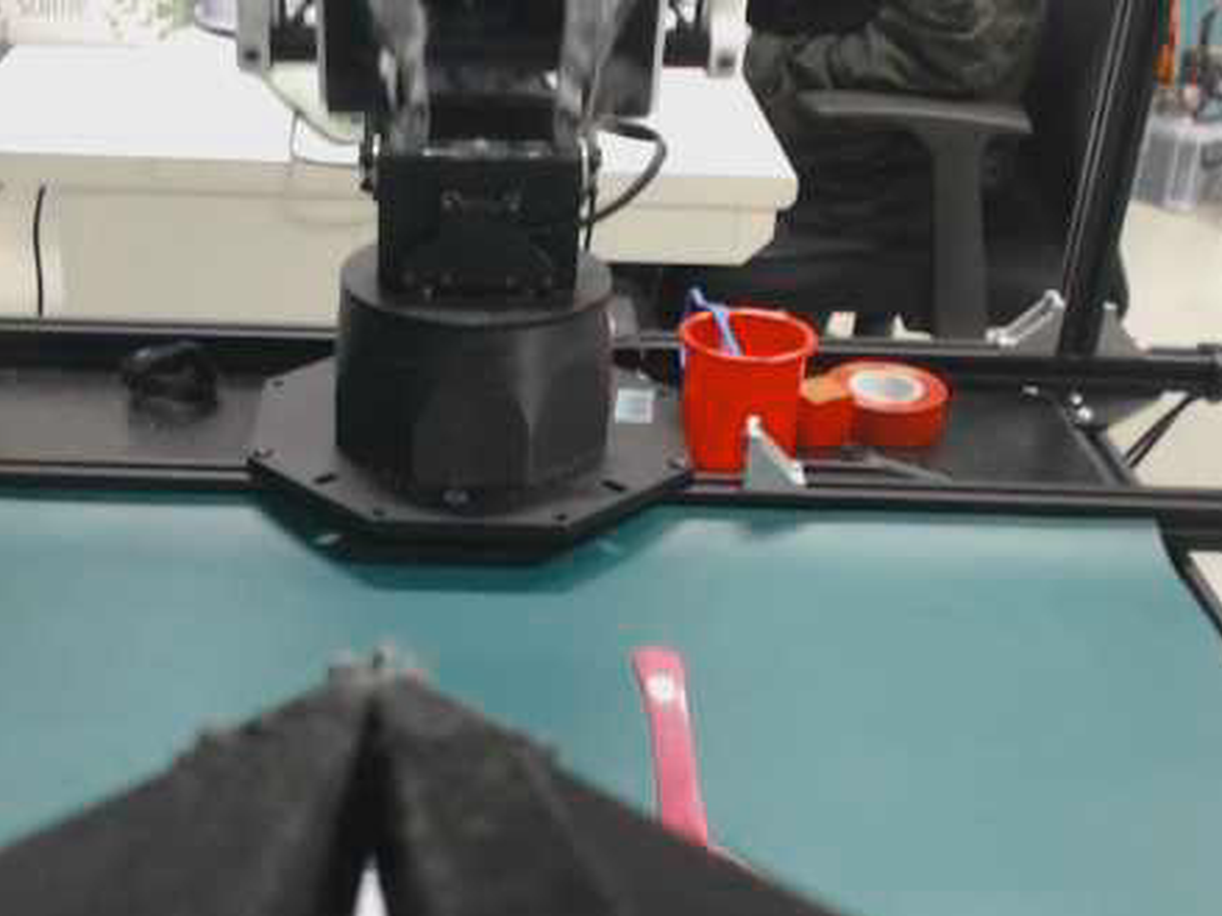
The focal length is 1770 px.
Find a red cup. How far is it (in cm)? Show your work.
Pixel: (744, 385)
Edge pixels: (683, 388), (799, 398)
Size in pixels = sqrt((799 - 683)^2 + (398 - 388)^2) = 116 px
Real size ≈ 5.4 cm
Depth = focal length * real size / size in pixels = 1770 * 5.4 / 116 = 82.4 cm
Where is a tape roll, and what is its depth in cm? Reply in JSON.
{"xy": [889, 405], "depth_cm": 85.6}
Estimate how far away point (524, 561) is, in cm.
75.0
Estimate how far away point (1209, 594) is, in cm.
74.2
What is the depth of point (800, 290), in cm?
196.0
